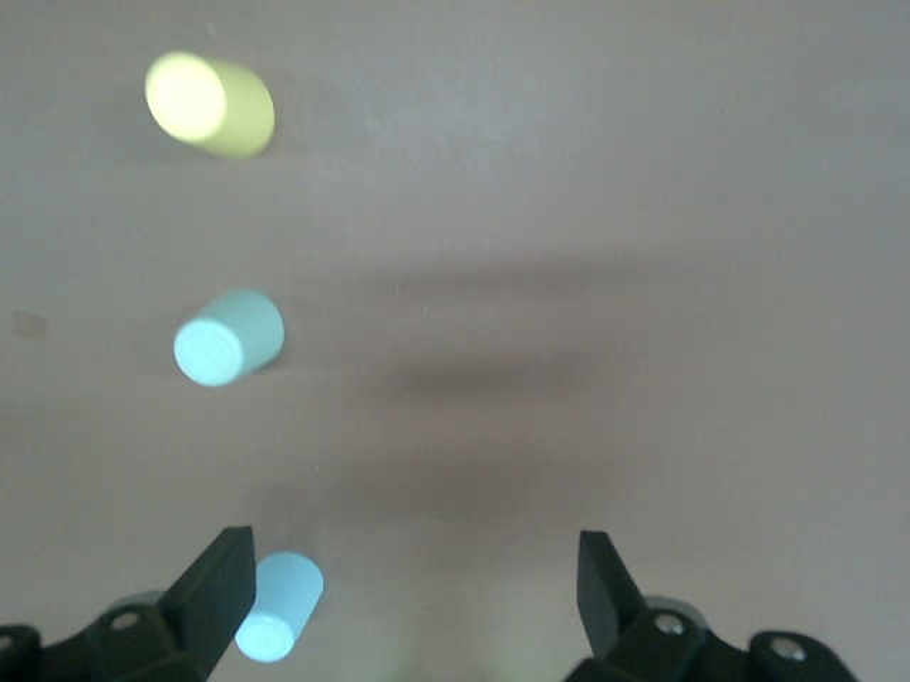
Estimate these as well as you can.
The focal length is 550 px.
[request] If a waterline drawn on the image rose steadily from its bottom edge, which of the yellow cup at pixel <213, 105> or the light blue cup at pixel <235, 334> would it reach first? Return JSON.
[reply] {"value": "the light blue cup"}
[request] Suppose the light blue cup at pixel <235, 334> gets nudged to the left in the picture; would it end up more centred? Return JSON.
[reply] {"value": "no"}
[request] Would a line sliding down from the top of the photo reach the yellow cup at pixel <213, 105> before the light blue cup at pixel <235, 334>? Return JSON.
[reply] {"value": "yes"}
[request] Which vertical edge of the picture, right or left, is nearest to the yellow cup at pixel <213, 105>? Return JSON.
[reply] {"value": "left"}
